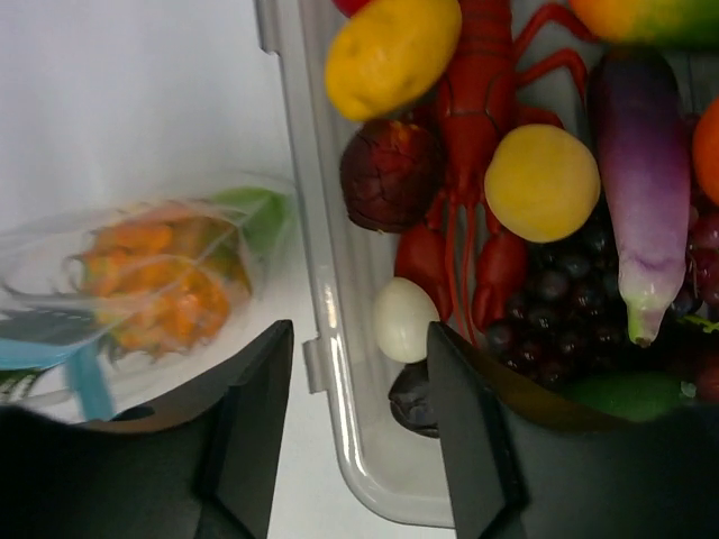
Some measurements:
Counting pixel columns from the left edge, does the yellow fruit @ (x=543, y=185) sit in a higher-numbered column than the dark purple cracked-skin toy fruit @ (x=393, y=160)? yes
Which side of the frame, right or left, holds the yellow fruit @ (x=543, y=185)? right
